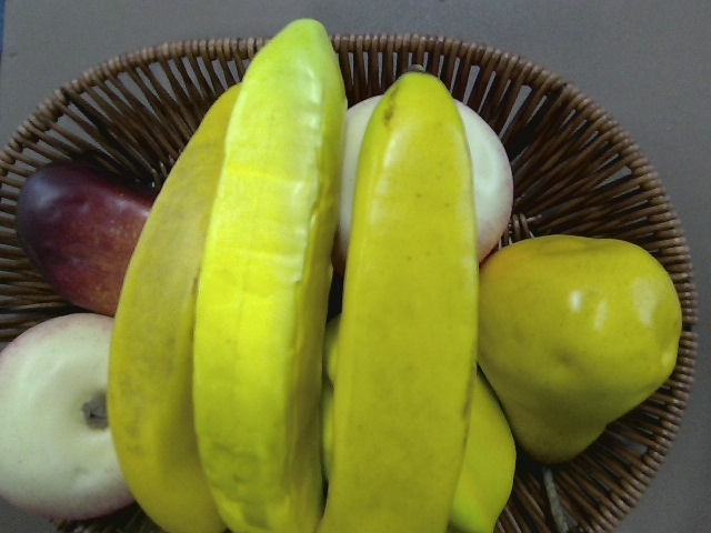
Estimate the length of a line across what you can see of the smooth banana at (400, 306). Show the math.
Real size ~ 3.6 cm
Edge pixels: (343, 301), (477, 313)
Apparent size = sqrt((477 - 343)**2 + (313 - 301)**2) = 135 px
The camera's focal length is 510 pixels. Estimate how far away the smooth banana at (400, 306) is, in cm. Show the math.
Distance = focal length * real size / apparent size = 510 * 3.6 / 135 = 13.6 cm
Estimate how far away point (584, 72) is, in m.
0.240
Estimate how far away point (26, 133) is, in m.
0.227
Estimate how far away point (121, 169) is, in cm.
25.3
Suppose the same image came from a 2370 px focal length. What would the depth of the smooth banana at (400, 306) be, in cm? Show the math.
Distance = focal length * real size / apparent size = 2370 * 3.6 / 135 = 63.2 cm
